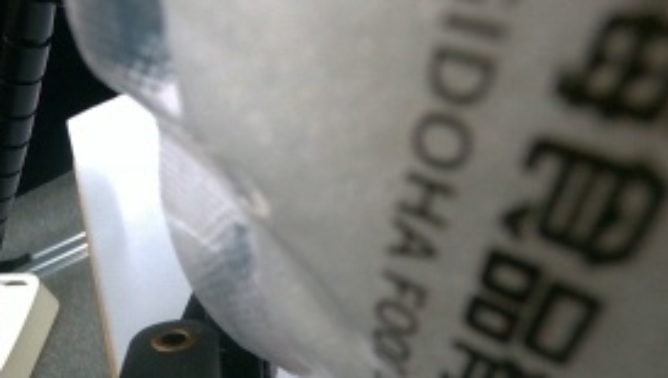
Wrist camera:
(1) The point at (74, 259) closer than 2000 mm to the lens?
a. No
b. Yes
Solution: b. Yes
(2) Out of the point at (93, 169) and the point at (49, 271), which is closer in?
a. the point at (49, 271)
b. the point at (93, 169)
Solution: b. the point at (93, 169)
(3) the depth at the point at (91, 210)?
a. 566 mm
b. 154 mm
c. 80 mm
d. 295 mm
Solution: d. 295 mm
(4) the camera and the point at (57, 228) more than 700 mm apart?
a. No
b. Yes
Solution: b. Yes
(5) What's the distance to the point at (86, 286) from the camera position?
a. 1170 mm
b. 542 mm
Solution: a. 1170 mm
(6) I'm wondering how far the point at (79, 359) is from the point at (93, 169).
a. 542 mm
b. 898 mm
c. 327 mm
Solution: b. 898 mm
